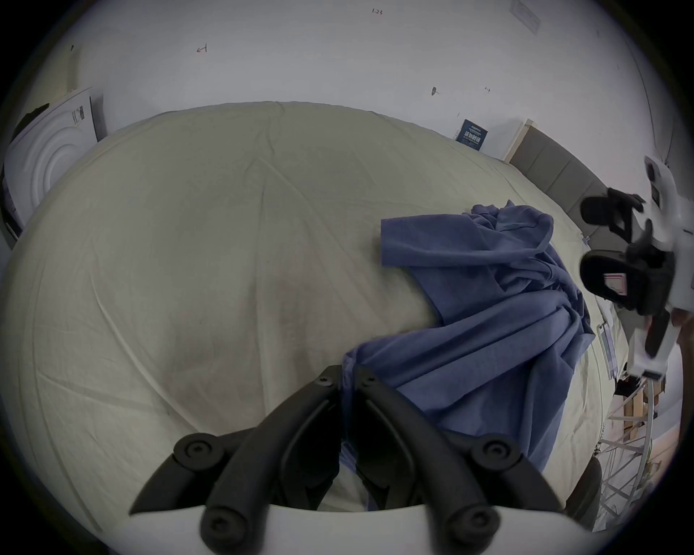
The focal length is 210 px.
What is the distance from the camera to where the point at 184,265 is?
11.6 cm

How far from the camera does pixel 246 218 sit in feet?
0.49

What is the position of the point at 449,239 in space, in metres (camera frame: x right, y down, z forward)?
(0.090, -0.035, 0.165)

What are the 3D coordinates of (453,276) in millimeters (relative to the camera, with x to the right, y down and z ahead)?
(92, -1, 163)

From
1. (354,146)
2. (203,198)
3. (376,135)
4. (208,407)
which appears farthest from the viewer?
(376,135)

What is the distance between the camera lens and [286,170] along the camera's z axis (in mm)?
196

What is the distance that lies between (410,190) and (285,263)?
174 millimetres

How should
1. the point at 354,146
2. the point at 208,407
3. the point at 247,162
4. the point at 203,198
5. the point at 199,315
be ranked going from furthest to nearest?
the point at 354,146 → the point at 247,162 → the point at 203,198 → the point at 199,315 → the point at 208,407

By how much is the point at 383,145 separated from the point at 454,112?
0.83 meters

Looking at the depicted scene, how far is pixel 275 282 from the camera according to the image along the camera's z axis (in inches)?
4.94

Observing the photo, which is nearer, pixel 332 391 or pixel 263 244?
pixel 332 391

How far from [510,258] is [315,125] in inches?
14.47

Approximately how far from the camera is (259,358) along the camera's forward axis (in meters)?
0.10

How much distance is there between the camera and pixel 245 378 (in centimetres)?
9.2

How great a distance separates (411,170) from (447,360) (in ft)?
0.82

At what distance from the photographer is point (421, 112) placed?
0.69 meters

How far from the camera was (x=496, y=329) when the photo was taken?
0.437 feet

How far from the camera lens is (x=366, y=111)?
18.00 inches

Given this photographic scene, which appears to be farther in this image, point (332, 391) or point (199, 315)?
point (199, 315)

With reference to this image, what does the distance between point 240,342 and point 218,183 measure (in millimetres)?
166

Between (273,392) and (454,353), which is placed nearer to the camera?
(273,392)

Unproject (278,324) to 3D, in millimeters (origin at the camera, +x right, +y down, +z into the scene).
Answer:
(-40, 27, 113)

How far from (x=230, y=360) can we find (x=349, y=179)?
7.77 inches
